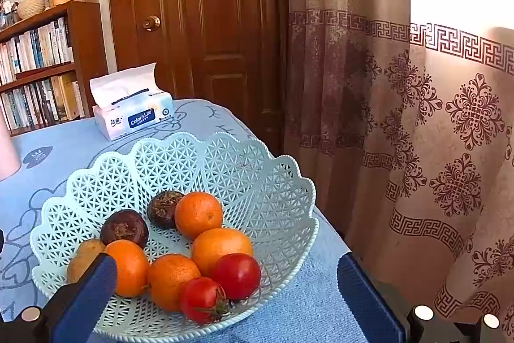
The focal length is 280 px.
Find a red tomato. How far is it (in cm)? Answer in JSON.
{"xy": [204, 304], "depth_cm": 13.3}
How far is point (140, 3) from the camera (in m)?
1.003
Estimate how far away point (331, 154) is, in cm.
83.2
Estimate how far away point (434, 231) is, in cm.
48.9
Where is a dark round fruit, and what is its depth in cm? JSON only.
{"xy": [127, 223], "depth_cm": 21.1}
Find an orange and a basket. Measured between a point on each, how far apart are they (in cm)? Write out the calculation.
Orange: pixel (199, 211), depth ≈ 21.2 cm
Basket: pixel (263, 193), depth ≈ 24.0 cm
Difference across the image ≈ 5.5 cm
Depth difference = 24.0 - 21.2 = 2.8 cm
Total distance = sqrt(difference across the image^2 + depth difference^2) = sqrt(5.5^2 + 2.8^2) = 6.2 cm
